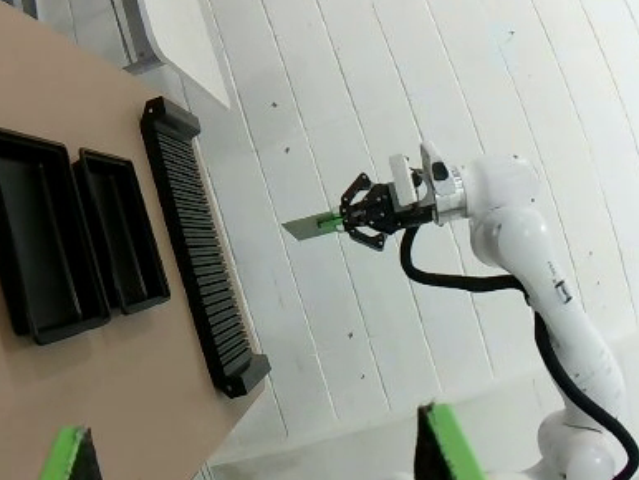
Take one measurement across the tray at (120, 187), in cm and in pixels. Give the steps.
Actual size ≈ 18.9 cm
Opposite edges: (98, 153), (142, 308)
Apparent size = √((142 − 98)² + (308 − 153)²) = 161 px
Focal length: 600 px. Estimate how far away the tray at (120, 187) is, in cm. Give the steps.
Depth = focal length × actual size ÷ apparent size = 600 × 18.9 ÷ 161 = 70.4 cm
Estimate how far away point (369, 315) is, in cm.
203.9
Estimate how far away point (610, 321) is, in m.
1.870
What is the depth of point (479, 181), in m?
0.857
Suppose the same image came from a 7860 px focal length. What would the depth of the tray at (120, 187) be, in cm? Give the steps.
Depth = focal length × actual size ÷ apparent size = 7860 × 18.9 ÷ 161 = 922.7 cm
